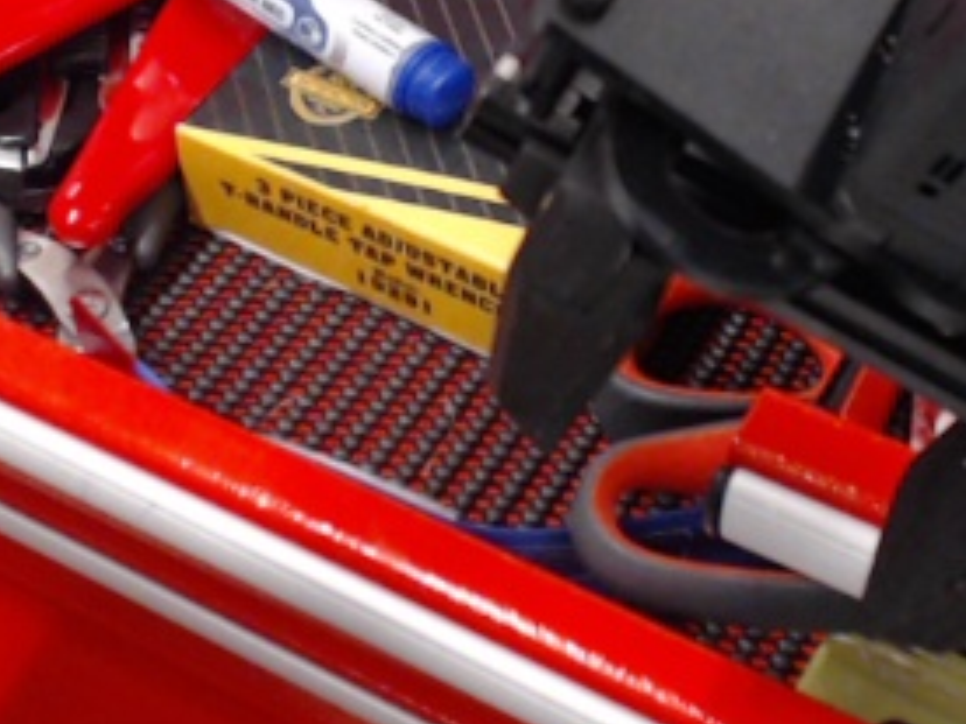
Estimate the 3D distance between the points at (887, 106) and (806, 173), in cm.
1.1
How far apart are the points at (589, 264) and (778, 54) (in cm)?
3.0
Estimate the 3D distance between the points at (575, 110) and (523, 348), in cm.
3.0
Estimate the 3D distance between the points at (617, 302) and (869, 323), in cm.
2.8
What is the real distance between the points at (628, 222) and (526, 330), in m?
0.025
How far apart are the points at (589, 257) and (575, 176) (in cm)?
0.9
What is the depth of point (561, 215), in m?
0.222
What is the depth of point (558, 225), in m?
0.223
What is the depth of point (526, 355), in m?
0.245
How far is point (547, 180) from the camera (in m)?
0.234
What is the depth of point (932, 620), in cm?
25.5
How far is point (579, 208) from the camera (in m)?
0.222
